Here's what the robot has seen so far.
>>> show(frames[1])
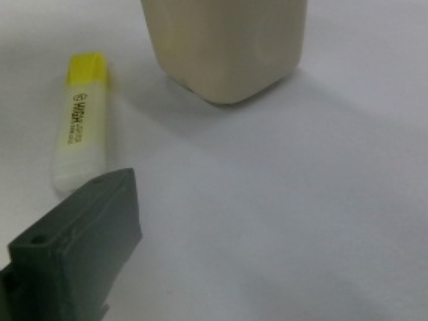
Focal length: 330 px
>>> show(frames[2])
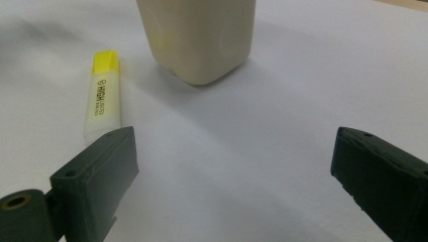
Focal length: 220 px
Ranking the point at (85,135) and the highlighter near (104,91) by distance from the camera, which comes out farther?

The highlighter near (104,91)

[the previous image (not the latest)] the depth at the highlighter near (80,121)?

188 mm

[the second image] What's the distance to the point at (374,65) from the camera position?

211 mm

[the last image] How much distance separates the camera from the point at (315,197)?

131 mm

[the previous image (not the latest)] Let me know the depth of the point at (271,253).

138 mm

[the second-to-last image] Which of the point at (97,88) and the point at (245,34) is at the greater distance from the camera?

The point at (97,88)

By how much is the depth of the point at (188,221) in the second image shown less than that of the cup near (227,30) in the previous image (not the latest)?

40 mm

